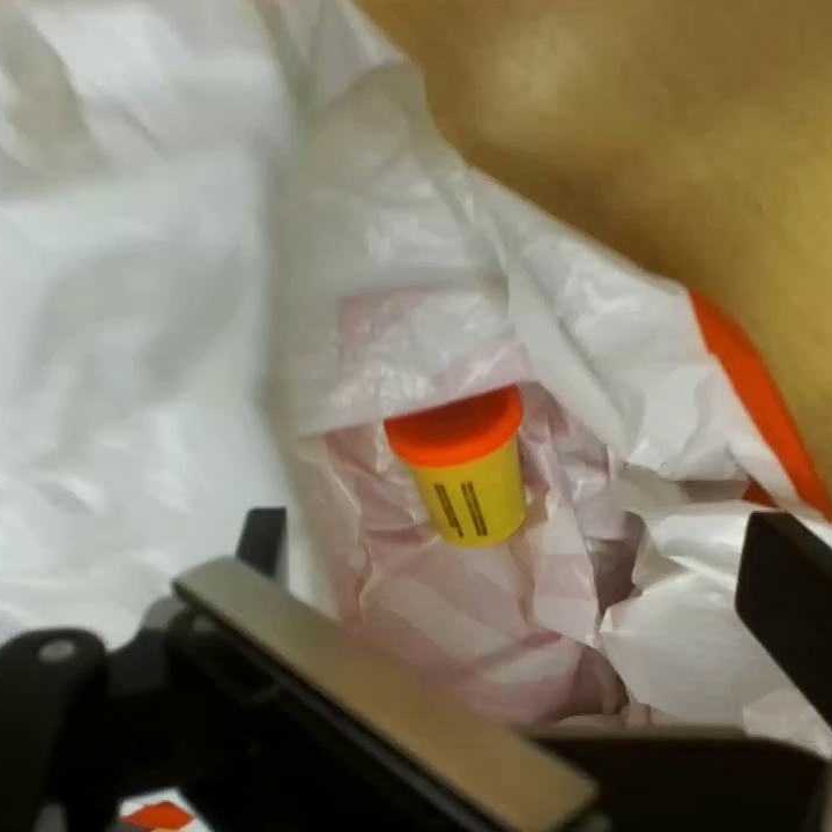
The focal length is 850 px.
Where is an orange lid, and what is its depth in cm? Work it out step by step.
Pixel: (459, 433)
Opposite edges: (393, 450), (521, 415)
Apparent size = √((521 - 393)² + (450 - 415)²) = 133 px
Real size ≈ 4.7 cm
Distance = focal length · real size / apparent size = 850 · 4.7 / 133 = 30.0 cm
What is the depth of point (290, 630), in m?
0.105
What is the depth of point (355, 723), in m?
0.086
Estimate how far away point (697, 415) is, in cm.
28.7
